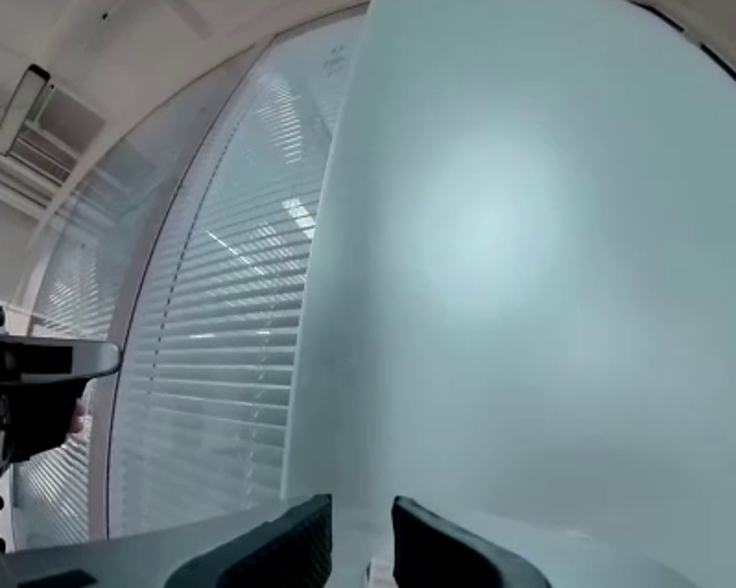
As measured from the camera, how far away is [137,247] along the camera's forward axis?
0.512 meters

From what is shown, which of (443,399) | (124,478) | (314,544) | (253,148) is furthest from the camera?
(253,148)

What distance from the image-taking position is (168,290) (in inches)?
16.57

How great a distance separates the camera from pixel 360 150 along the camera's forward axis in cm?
40.0

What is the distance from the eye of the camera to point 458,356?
246 millimetres

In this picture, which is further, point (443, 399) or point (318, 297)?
point (318, 297)

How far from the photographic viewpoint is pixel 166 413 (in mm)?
320

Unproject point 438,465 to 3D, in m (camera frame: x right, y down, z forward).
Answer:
(0.062, 0.147, 0.207)

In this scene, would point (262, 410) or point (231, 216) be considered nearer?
point (262, 410)

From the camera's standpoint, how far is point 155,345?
0.381 metres

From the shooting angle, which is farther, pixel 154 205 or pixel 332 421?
pixel 154 205

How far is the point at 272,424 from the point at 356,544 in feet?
0.496

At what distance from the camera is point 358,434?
23.8 centimetres

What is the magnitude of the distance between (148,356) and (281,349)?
0.275 metres

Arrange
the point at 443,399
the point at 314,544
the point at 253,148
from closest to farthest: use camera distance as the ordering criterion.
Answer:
1. the point at 314,544
2. the point at 443,399
3. the point at 253,148

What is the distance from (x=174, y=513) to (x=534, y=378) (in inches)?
18.51

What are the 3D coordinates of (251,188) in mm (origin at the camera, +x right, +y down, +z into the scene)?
(-191, -181, 450)

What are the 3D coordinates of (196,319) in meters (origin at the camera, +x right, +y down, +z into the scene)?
(-0.249, 0.029, 0.368)

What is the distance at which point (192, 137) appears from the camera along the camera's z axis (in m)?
0.655

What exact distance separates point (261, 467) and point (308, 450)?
6.5cm

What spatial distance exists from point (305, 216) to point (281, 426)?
0.877 feet

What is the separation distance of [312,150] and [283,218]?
13.8cm

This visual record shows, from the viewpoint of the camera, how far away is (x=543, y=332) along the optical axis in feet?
0.769
